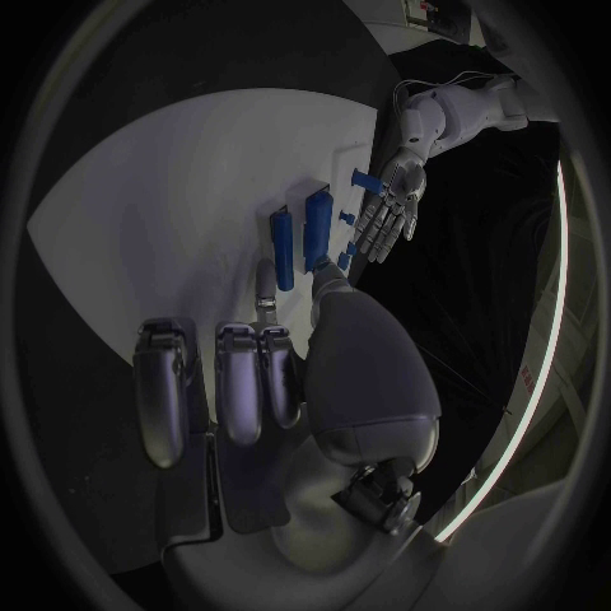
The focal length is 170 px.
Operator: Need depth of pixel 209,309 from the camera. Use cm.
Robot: 12.2cm
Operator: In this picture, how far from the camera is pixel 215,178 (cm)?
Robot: 8.5cm
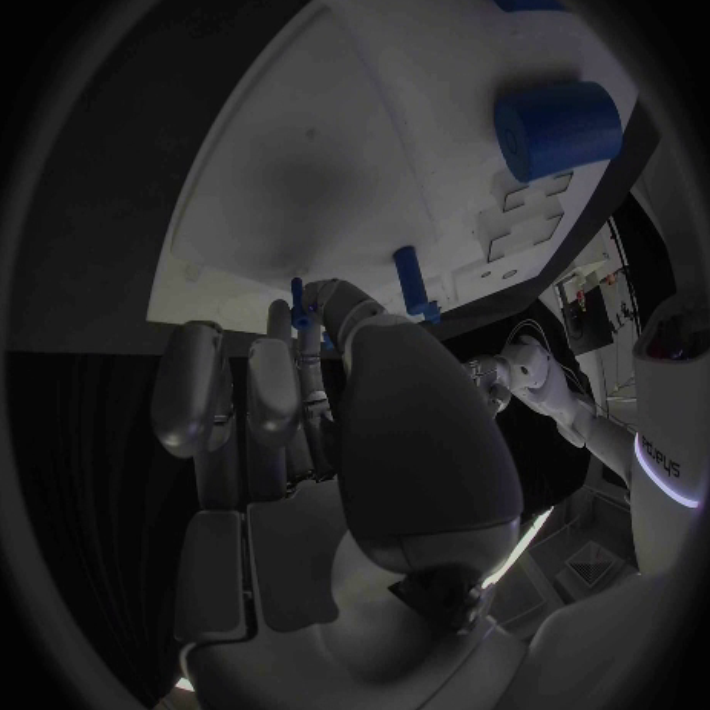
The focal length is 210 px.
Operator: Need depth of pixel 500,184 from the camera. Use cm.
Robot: 9.2cm
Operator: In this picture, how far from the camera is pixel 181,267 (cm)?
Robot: 10.2cm
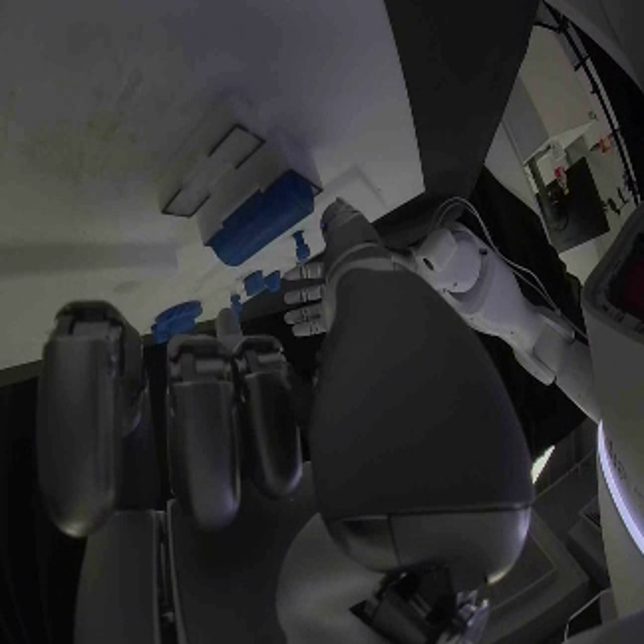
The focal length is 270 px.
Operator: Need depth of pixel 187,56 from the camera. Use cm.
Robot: 6.3cm
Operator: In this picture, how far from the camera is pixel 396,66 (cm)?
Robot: 11.0cm
